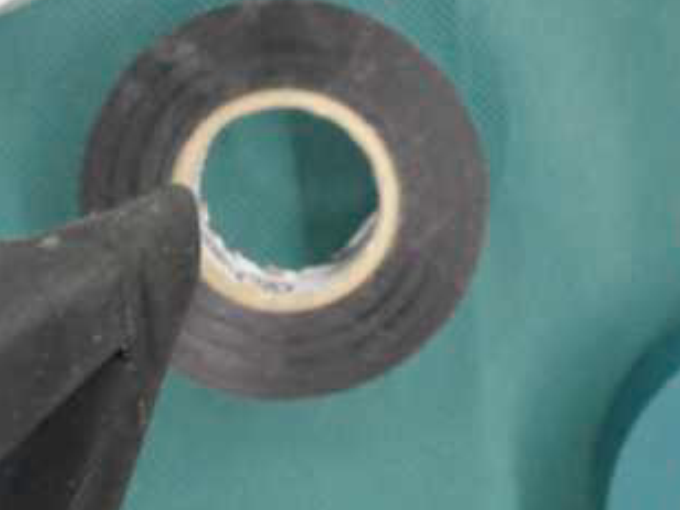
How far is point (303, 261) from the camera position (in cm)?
24.9

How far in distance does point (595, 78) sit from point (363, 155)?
43 millimetres

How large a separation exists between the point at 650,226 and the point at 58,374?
149 millimetres

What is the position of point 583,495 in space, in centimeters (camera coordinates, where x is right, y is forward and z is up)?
(4.4, 25.6, -4.4)

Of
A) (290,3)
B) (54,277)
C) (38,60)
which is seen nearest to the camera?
(54,277)

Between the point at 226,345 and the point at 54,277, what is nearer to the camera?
the point at 54,277

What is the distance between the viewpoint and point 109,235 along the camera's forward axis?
0.142 m

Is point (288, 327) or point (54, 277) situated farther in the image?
point (288, 327)

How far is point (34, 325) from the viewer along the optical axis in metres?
0.116

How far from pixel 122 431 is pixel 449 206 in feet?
0.316

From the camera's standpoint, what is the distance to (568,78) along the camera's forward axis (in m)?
0.243

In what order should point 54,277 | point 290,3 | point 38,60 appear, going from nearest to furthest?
point 54,277 < point 290,3 < point 38,60

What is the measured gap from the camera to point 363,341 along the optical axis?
23.2 centimetres

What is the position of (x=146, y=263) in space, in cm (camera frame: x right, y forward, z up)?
(-2.0, 14.6, -0.1)

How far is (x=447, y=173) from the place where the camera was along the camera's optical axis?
227 mm

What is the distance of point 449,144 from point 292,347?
0.042 metres

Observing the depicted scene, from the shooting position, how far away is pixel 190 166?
0.232 m

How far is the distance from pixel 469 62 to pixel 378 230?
0.119 feet

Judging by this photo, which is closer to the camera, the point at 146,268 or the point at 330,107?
the point at 146,268

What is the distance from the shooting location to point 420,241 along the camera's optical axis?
0.752ft

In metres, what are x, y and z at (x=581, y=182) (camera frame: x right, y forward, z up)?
(0.043, 0.246, 0.013)

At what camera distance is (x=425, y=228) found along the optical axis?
229 mm

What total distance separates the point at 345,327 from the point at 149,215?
8.7 cm
